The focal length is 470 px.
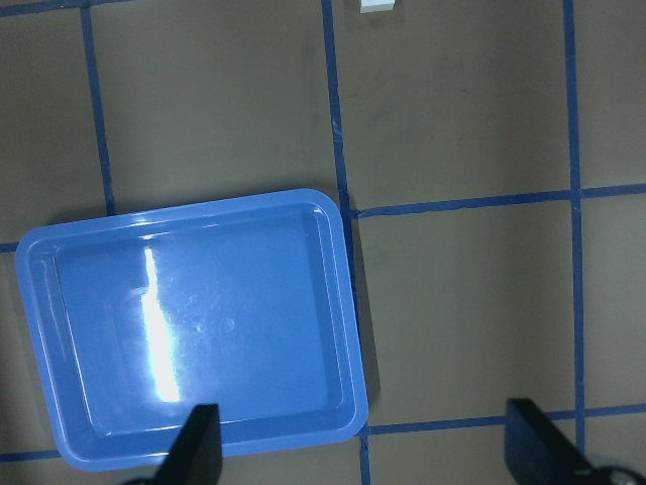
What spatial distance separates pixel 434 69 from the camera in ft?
1.544

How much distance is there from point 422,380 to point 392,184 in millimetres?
214

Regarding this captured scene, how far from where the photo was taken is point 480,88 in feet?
1.548

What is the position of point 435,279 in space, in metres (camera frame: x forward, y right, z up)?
(0.496, 0.117, -0.039)

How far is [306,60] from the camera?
472mm

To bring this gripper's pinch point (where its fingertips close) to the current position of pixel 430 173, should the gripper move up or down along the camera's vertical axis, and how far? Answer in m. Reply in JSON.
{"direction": "up", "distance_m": 0.129}

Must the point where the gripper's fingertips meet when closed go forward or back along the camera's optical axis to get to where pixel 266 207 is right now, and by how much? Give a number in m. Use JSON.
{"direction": "forward", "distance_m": 0.299}

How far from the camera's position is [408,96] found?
474mm

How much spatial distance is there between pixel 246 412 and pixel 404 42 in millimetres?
423

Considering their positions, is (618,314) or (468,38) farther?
(618,314)

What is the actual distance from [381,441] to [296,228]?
0.828 feet

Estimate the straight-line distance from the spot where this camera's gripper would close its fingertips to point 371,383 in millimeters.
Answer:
365

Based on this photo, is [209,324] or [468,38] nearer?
[468,38]

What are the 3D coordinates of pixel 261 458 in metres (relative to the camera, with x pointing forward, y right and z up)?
(0.524, -0.071, -0.241)

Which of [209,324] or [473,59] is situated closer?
[473,59]

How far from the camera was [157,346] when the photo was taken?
1.673 ft

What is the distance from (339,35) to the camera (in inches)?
18.44

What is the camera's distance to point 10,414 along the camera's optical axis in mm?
523

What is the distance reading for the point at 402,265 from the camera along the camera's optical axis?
495mm

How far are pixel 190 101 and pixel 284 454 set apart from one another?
393 millimetres

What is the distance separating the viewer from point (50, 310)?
1.614 ft

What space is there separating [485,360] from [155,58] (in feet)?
1.528

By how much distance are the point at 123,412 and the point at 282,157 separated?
332mm

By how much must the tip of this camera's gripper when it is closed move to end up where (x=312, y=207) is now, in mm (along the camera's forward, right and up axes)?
(310, -24, 93)

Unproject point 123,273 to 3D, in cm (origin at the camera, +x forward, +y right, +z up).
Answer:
(50.1, -21.5, -3.3)
